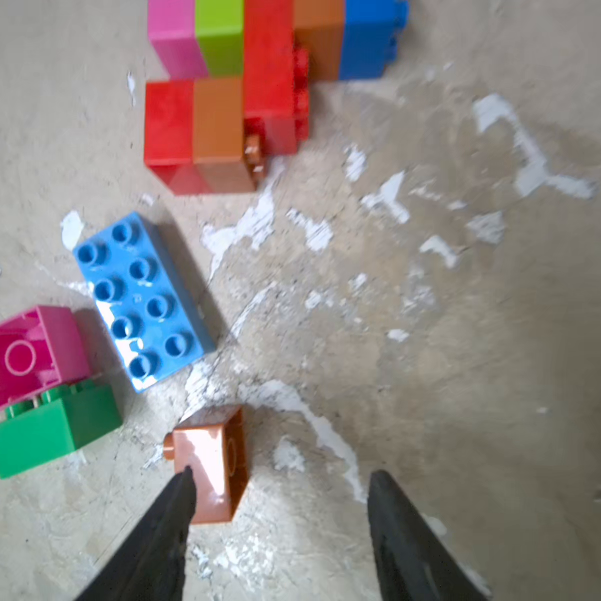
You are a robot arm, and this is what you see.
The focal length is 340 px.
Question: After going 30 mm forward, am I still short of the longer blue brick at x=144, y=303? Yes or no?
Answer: yes

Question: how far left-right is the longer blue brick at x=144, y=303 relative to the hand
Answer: Measured sideways from the fingers, the position of the longer blue brick at x=144, y=303 is 0.056 m to the left.

